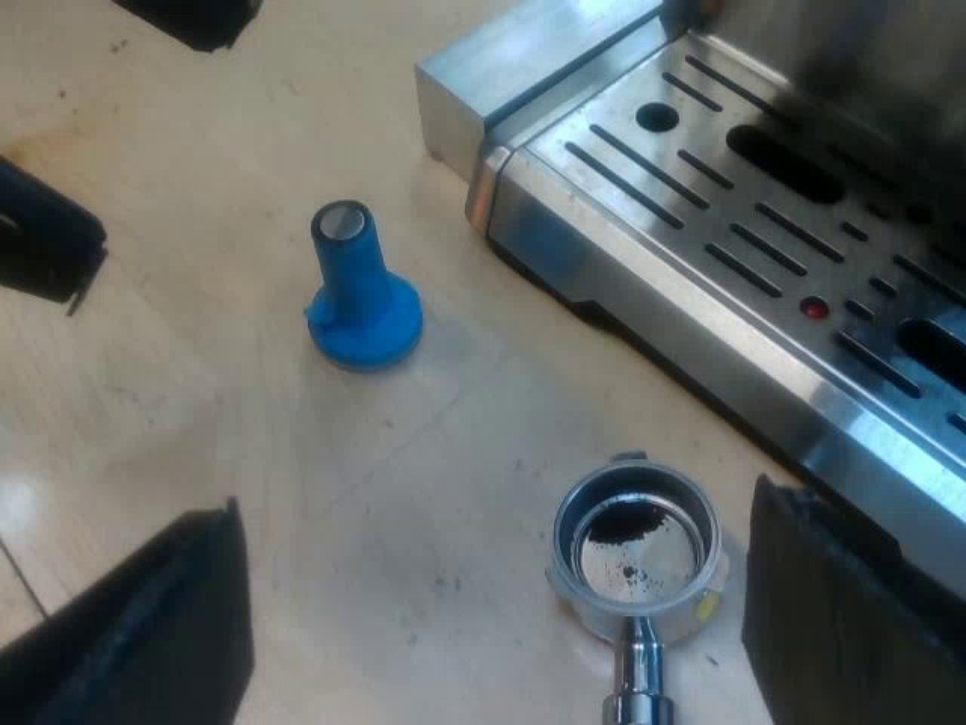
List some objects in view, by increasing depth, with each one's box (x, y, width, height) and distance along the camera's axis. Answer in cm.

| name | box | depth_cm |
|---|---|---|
| metal portafilter | [548, 453, 181, 272] | 34.4 |
| silver espresso machine | [417, 0, 549, 597] | 38.7 |
| blue coffee tamper | [305, 201, 118, 171] | 39.7 |

